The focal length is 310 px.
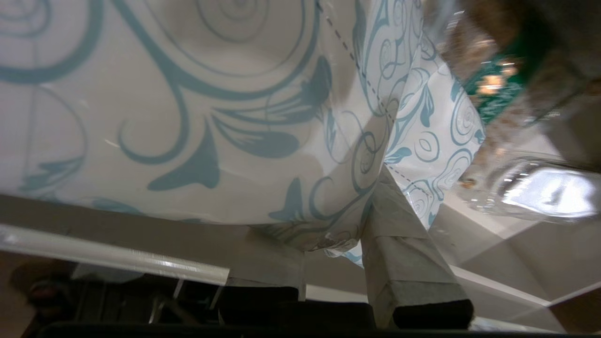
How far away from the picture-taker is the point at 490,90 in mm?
322

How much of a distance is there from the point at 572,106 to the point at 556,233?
40.7cm

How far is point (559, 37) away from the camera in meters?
0.32

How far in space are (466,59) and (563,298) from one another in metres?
0.59

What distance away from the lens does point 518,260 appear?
656 mm

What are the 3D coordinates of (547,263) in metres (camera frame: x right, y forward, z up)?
(0.517, 0.648, -0.191)

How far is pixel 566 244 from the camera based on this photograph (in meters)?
0.64

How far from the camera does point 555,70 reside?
0.34 metres

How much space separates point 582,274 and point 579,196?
18.7 cm

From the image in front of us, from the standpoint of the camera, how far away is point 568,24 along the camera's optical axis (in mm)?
321

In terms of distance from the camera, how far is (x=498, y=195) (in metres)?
0.51

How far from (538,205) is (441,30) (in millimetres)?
400

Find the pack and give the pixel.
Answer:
[164, 94]

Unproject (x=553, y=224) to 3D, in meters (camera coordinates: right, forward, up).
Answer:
(0.537, 0.657, -0.110)

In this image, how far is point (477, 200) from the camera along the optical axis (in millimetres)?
541
